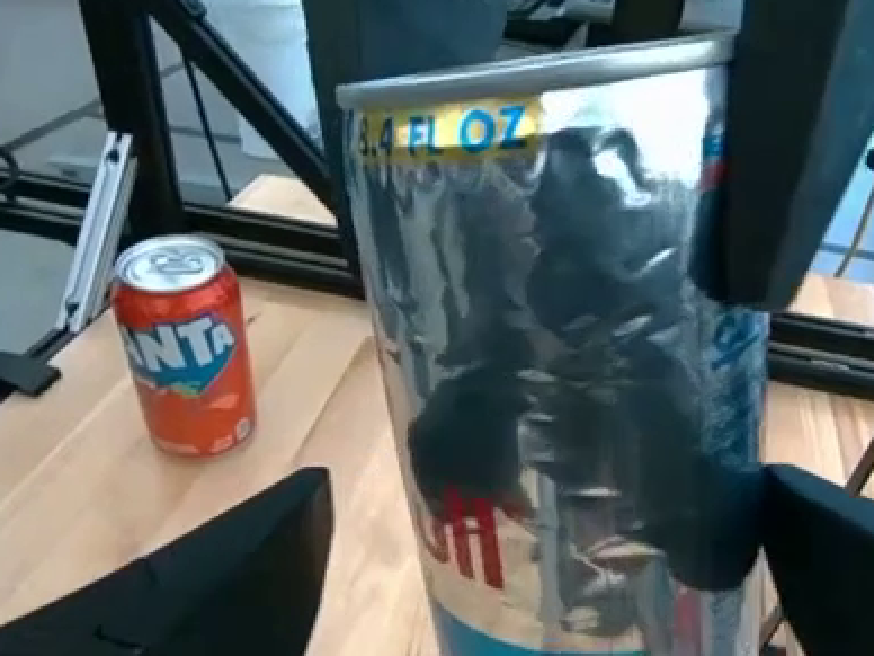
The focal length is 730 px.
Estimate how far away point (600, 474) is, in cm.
8.1
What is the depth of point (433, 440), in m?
0.088
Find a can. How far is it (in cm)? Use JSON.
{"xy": [176, 282], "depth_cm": 37.6}
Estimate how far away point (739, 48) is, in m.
0.074
